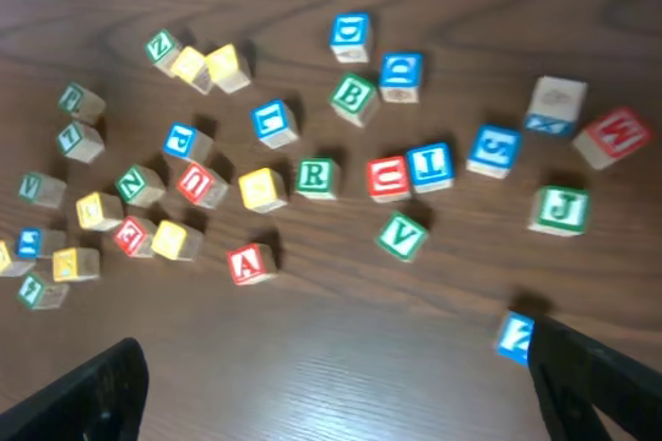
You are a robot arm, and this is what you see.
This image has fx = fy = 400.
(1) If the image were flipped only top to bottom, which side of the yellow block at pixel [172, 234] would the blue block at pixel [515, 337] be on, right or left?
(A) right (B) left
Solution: (A)
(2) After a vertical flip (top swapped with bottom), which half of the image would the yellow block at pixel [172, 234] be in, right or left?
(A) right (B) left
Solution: (B)
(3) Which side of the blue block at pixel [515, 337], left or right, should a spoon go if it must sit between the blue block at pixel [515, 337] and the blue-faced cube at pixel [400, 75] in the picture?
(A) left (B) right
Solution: (A)
